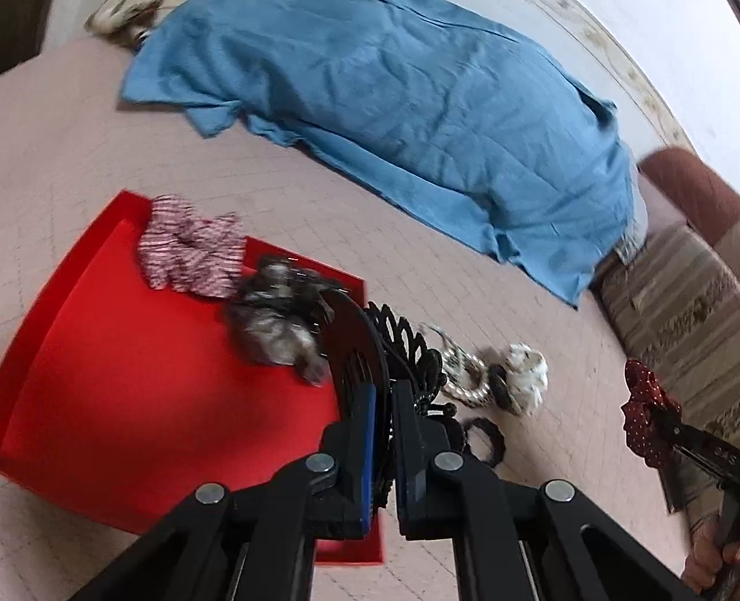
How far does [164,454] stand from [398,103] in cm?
52.4

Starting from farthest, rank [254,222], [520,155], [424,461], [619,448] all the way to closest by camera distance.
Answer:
[520,155], [619,448], [254,222], [424,461]

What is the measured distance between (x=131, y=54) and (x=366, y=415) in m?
0.718

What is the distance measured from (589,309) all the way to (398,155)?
0.553m

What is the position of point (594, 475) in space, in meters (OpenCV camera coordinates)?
(0.290, 0.230, 0.355)

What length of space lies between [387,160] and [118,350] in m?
0.479

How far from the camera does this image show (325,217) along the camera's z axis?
422mm

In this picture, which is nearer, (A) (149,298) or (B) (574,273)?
(A) (149,298)

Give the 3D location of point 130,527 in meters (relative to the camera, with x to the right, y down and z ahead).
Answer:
(-0.131, 0.122, 0.130)

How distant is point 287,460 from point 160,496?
0.285 feet

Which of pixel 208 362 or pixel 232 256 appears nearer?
pixel 208 362

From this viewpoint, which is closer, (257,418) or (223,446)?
(223,446)

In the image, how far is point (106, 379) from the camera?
0.574 feet

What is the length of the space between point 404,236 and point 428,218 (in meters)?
0.094

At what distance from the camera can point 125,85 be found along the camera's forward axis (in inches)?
12.84

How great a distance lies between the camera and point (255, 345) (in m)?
0.235

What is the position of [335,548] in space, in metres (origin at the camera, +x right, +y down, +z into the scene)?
(-0.023, 0.156, 0.184)

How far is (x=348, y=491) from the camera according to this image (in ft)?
0.218

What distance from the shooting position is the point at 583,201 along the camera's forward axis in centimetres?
60.9

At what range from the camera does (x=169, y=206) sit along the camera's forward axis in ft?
0.754

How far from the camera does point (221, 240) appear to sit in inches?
9.93

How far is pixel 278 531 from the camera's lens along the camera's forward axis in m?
0.052

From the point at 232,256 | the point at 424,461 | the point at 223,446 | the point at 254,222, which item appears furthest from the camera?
the point at 254,222
